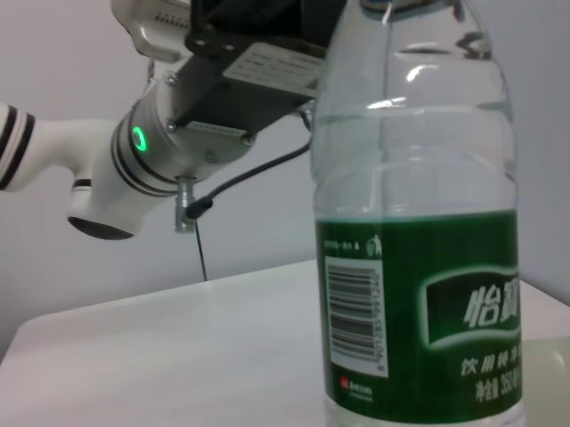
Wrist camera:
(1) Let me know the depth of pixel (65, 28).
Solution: Around 63.0 centimeters
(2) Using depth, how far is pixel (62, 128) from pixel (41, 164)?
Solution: Around 2.7 centimeters
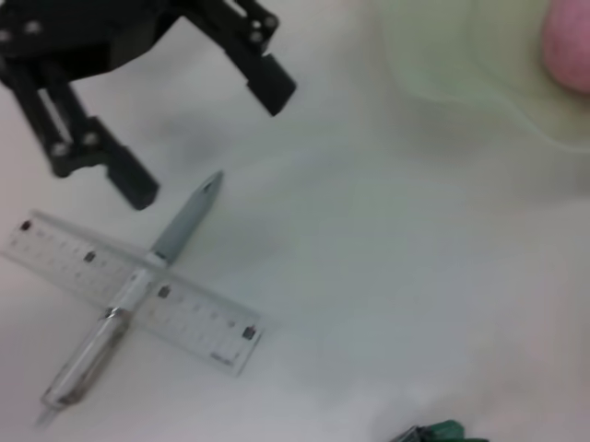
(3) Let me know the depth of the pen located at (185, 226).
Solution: Around 29.2 centimeters
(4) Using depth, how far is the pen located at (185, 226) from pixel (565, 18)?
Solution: Around 21.2 centimeters
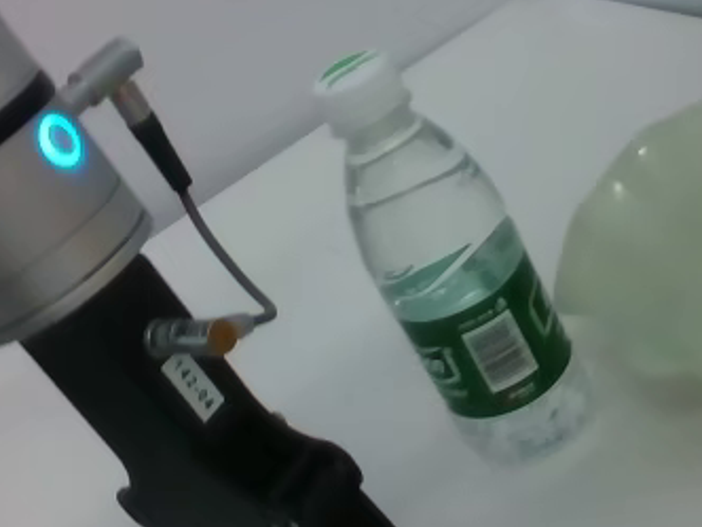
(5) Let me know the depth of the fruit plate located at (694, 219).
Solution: Around 56.7 centimeters
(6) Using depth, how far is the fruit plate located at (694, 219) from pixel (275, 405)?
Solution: Around 23.1 centimeters
